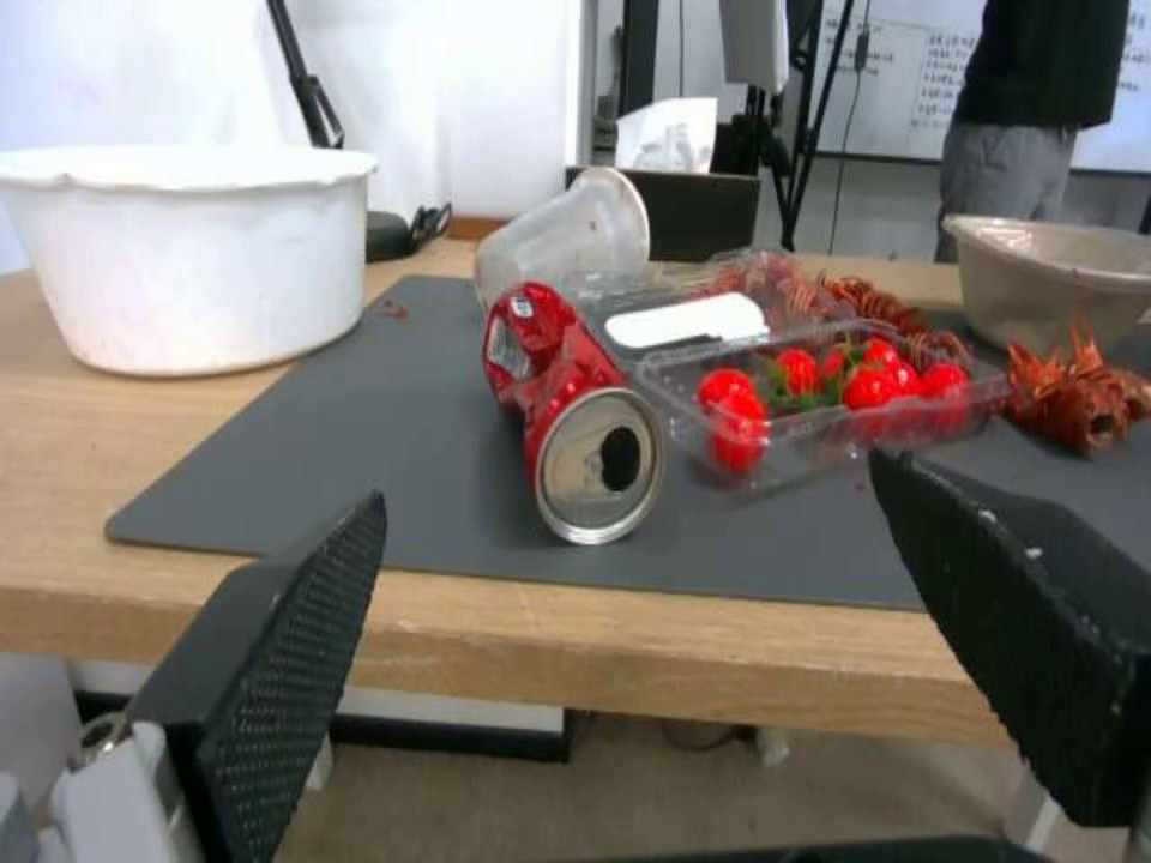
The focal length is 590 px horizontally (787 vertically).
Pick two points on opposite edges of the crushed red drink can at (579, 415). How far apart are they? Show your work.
True span ≈ 13.2 cm
Opposite edges: (528, 282), (625, 534)
Span in pixels = √((625 − 528)² + (534 − 282)²) = 270 px
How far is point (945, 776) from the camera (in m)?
1.143
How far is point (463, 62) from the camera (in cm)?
72.7
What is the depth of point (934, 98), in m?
2.452
